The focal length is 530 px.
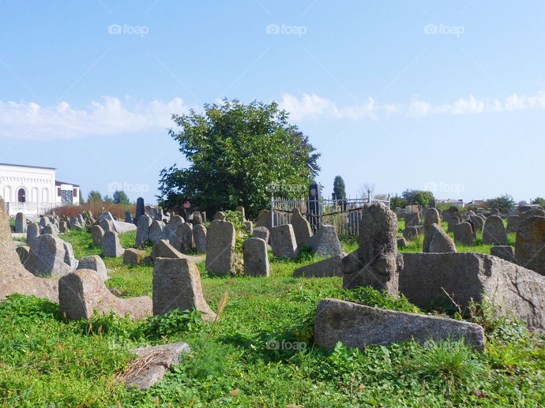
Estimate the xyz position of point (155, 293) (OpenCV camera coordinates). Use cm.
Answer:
(-178, 136, 793)

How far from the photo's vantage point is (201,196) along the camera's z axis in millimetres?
32169

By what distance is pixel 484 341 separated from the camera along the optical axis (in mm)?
5502

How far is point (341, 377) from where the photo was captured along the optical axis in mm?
5087

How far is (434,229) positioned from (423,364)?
9.44 metres

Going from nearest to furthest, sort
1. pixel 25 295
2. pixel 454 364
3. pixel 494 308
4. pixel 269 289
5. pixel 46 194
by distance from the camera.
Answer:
pixel 454 364
pixel 494 308
pixel 25 295
pixel 269 289
pixel 46 194

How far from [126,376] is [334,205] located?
68.3ft

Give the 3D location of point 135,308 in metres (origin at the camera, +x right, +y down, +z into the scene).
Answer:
(-2.23, 1.70, 8.48)

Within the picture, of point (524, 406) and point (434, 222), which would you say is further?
point (434, 222)

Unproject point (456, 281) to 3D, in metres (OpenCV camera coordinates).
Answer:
(2.59, 1.09, 7.36)

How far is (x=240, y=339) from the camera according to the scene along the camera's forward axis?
6416 mm

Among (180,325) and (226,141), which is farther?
(226,141)

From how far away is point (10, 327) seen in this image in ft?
22.9

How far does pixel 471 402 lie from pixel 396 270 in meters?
3.15

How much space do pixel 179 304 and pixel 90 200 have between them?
6438 centimetres

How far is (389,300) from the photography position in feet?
21.2

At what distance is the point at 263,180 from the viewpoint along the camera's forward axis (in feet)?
104

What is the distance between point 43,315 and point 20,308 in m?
0.47

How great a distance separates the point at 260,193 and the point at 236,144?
3.97 meters

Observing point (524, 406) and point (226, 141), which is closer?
point (524, 406)

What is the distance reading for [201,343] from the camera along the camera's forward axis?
20.1 ft

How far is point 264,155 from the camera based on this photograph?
106 feet

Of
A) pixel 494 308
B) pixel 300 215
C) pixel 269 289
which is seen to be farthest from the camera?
pixel 300 215
